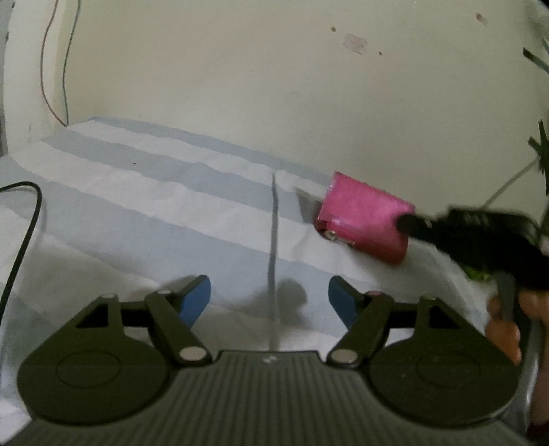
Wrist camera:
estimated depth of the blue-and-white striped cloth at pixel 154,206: 21.9 centimeters
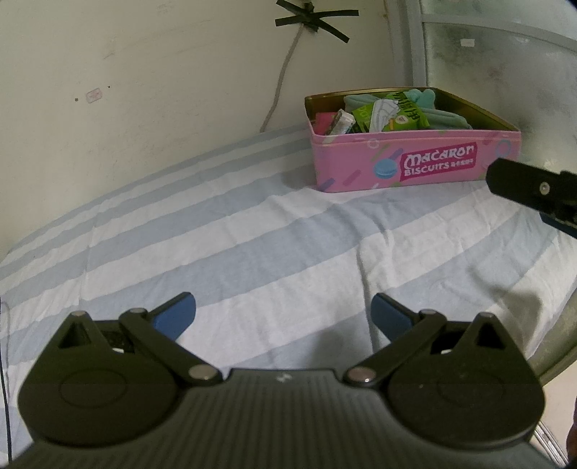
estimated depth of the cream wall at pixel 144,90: 43.7 centimeters
